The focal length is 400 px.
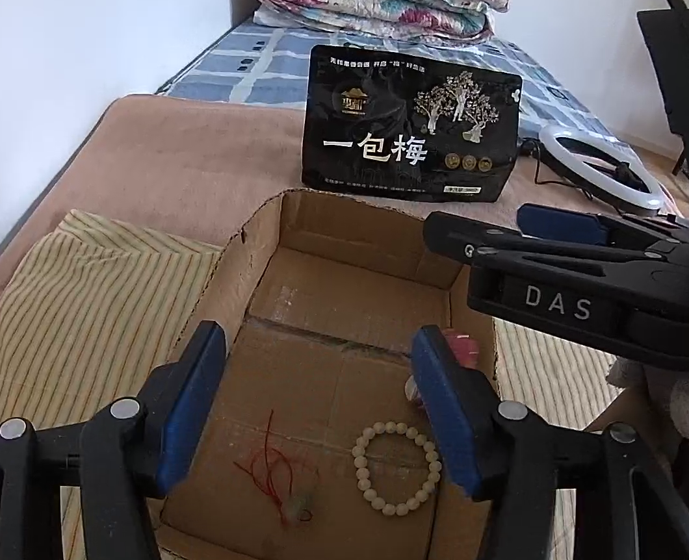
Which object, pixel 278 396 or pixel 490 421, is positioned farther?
pixel 278 396

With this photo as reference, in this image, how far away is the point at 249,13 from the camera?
3.499 ft

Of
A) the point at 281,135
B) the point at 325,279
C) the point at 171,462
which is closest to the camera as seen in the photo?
the point at 171,462

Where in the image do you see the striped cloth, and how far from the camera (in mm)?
(86,326), 254 mm

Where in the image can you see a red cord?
(281, 475)

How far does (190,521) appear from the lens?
18.6 cm

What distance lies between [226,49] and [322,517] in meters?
0.910

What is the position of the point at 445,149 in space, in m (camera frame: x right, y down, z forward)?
(0.110, -0.137, 0.403)

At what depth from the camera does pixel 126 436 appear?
0.068 meters

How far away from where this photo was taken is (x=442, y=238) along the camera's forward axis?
0.167m

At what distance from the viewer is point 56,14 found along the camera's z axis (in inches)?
11.02

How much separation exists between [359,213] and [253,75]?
519mm

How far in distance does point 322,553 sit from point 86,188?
402mm

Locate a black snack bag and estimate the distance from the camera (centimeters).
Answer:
[411,125], 39.1 centimeters

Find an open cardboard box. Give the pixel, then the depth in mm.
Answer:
(249,241), 276 mm

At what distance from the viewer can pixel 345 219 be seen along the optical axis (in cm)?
31.5

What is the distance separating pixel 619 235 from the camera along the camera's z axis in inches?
6.28

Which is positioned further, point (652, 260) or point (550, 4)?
point (550, 4)

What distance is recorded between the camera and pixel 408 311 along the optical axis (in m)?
0.315

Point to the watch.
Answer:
(460,345)

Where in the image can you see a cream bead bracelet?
[395,459]

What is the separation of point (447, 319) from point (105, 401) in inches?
10.26

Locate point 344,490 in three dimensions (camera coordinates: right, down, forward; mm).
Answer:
(2, 126, 216)
